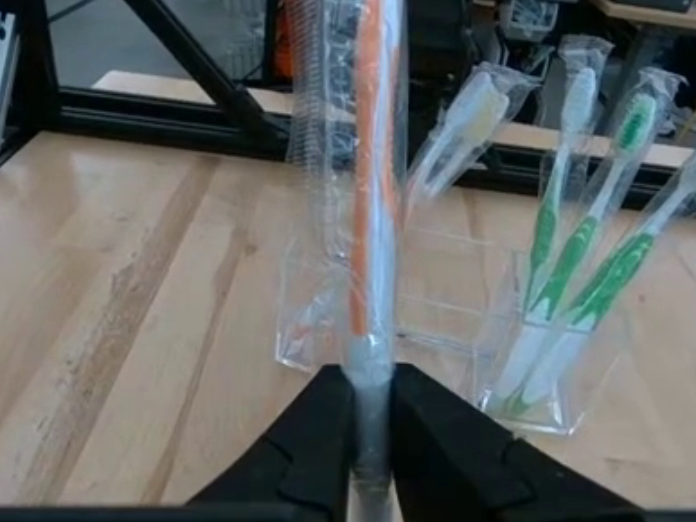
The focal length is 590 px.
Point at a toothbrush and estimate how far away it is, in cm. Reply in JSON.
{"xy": [581, 94], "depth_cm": 29.6}
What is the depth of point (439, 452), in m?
0.073
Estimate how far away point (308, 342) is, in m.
0.364
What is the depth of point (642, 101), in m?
0.280
